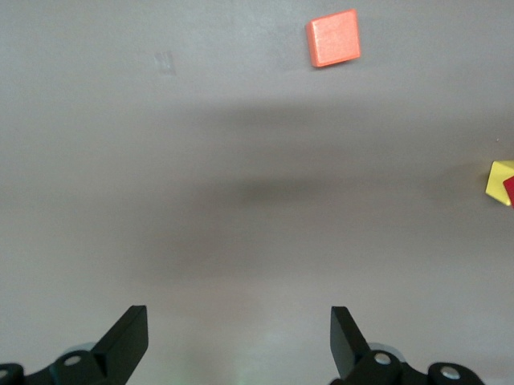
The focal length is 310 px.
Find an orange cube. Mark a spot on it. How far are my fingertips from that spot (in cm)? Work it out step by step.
Where the fingertips would meet: pixel (239, 313), depth ≈ 16.4 cm
Orange cube: pixel (332, 34), depth ≈ 34.0 cm
Forward = object depth - fingertip depth = 34.0 - 16.4 = 17.6 cm
Right of the fingertips ≈ 9.1 cm
Down from the fingertips ≈ -24.1 cm
Distance = √(forward² + right² + down²) = √(17.6² + 9.1² + (-24.1)²) = 31.2 cm
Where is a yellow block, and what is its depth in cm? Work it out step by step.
Position in the image: (502, 168)
Edges: (498, 200), (501, 161)
Size in pixels = √((501 - 498)² + (200 - 161)²) = 39 px
Actual size ≈ 5.4 cm
Depth = focal length · actual size / size in pixels = 310 · 5.4 / 39 = 42.9 cm
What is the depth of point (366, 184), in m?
0.459
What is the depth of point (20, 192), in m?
0.476
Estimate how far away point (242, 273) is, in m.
0.526
